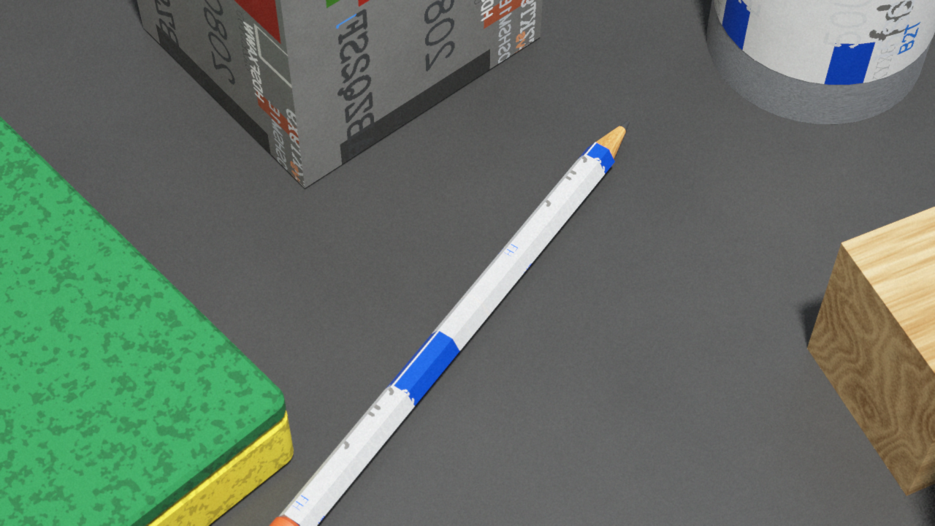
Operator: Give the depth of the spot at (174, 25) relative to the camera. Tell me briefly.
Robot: The camera is 40.4 cm from the spot at (174, 25).
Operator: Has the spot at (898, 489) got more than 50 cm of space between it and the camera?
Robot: no
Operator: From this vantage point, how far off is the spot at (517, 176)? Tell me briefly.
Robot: Approximately 39.8 cm.
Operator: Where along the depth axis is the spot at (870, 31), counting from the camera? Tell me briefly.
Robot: Around 38.0 cm.
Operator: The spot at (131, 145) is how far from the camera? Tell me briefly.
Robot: Somewhere near 40.3 cm.
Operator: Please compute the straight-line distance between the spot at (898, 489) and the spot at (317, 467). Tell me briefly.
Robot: Approximately 12.5 cm.
